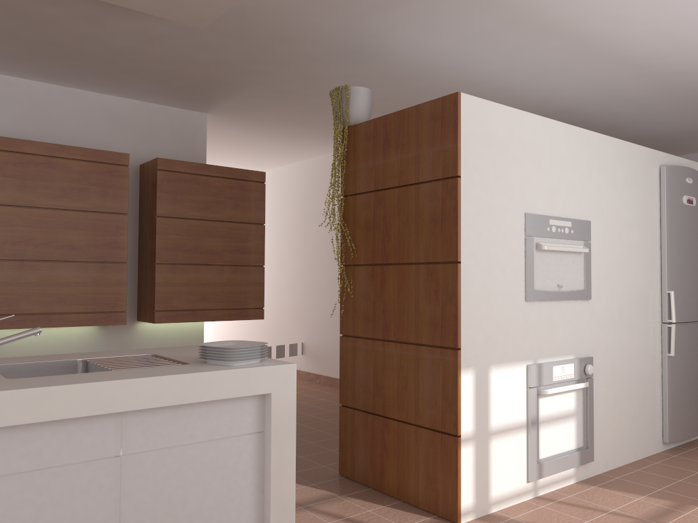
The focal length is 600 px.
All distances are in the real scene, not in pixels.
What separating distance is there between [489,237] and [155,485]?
6.03 feet

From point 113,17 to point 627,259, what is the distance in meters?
3.29

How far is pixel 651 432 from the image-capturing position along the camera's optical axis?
390 cm

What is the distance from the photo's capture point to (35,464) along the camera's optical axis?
1753mm

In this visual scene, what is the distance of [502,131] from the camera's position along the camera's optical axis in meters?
3.02

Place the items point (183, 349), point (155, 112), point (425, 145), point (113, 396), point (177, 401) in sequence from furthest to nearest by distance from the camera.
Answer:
point (155, 112), point (425, 145), point (183, 349), point (177, 401), point (113, 396)

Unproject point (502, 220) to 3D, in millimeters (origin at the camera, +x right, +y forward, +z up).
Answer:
(765, 3007, 202)

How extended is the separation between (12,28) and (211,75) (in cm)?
120

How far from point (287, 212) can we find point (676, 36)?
182 inches

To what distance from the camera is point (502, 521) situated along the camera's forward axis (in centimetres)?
279

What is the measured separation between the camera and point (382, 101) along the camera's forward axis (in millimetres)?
4661

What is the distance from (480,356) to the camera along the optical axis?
2880 millimetres

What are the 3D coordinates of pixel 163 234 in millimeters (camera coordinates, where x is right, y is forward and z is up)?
(-1347, 4384, 195)

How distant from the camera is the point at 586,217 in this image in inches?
137

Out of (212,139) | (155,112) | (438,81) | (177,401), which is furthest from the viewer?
(212,139)

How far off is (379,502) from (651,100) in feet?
11.8

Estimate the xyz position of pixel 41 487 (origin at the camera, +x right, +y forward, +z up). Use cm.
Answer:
(-90, 176, -66)

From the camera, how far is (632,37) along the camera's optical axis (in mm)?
3419

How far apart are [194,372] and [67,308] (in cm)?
236

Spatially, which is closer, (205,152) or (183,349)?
(183,349)

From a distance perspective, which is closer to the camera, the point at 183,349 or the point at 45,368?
the point at 45,368

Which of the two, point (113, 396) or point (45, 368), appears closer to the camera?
point (113, 396)

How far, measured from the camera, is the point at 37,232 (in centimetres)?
387
